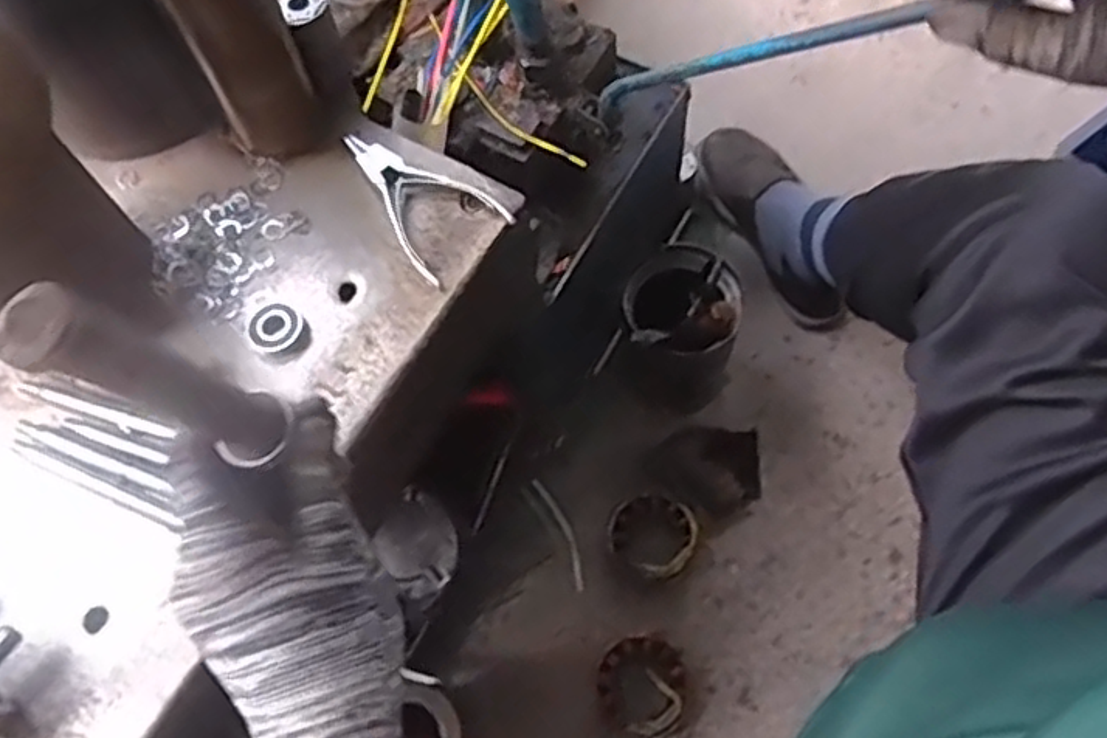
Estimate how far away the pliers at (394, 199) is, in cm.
60.5
